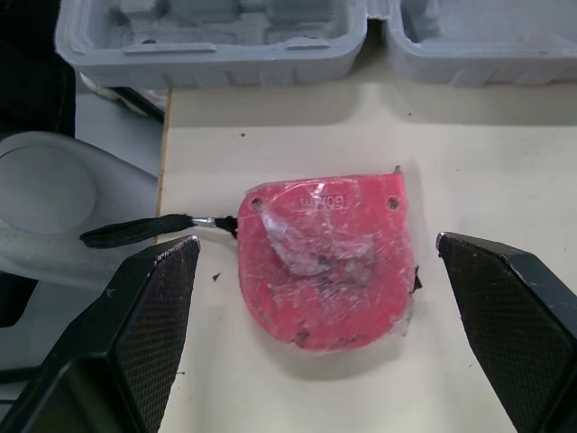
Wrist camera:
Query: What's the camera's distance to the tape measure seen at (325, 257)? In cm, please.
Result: About 11.0cm from the camera.
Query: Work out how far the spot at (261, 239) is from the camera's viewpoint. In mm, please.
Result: Maybe 113mm.
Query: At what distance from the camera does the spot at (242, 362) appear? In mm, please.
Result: The camera is 121mm from the spot at (242, 362).
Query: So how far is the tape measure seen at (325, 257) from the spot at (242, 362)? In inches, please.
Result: Roughly 1.9in.
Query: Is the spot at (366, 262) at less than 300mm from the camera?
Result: Yep.
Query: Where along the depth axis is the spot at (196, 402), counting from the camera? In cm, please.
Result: I'd say 11.8cm.
